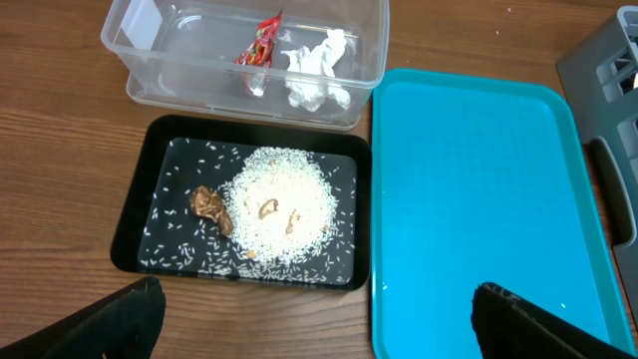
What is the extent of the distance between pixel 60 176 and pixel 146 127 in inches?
4.45

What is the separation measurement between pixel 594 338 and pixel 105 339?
0.10m

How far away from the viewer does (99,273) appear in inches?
13.89

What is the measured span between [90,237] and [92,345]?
0.37 meters

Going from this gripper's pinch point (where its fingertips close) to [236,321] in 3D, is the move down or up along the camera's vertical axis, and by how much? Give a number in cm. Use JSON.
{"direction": "down", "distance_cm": 11.9}

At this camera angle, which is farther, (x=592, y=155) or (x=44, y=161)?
(x=592, y=155)

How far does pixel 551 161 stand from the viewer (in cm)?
46.2

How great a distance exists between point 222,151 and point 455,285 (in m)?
0.33

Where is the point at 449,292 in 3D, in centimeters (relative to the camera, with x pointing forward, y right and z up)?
(38.0, 15.2, -13.2)

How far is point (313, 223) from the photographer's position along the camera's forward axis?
393 mm

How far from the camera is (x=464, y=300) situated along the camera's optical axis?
378 millimetres

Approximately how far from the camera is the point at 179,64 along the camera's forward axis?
0.36 meters

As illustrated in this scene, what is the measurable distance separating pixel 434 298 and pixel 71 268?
40.9 centimetres

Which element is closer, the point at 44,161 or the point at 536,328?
the point at 536,328

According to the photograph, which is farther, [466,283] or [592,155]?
[592,155]

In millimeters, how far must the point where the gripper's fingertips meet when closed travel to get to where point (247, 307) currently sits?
292

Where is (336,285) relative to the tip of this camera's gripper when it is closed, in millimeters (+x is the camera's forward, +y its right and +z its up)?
(277, 20, -87)

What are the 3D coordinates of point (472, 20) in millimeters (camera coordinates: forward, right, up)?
(555, 262, 276)

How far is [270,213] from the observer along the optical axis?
391 millimetres

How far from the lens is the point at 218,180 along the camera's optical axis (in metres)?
0.40

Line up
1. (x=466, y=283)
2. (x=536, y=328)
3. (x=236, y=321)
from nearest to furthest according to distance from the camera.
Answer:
(x=536, y=328)
(x=236, y=321)
(x=466, y=283)

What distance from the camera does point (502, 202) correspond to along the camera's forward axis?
428mm

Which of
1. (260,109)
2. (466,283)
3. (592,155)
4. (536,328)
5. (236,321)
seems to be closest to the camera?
(536,328)

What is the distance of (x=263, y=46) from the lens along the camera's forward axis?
1.415 ft

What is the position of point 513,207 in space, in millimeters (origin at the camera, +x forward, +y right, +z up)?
(427, 257, -36)

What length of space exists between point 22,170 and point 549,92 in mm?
729

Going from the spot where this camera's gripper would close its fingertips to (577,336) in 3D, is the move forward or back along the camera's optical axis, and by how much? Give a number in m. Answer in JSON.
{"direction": "back", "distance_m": 0.033}
